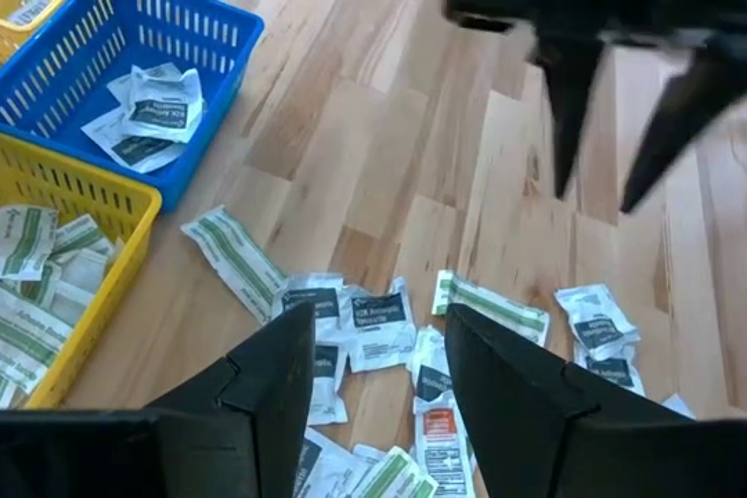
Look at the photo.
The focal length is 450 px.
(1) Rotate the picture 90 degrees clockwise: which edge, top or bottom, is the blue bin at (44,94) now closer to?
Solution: top
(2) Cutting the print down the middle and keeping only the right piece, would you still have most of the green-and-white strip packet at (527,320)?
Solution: yes
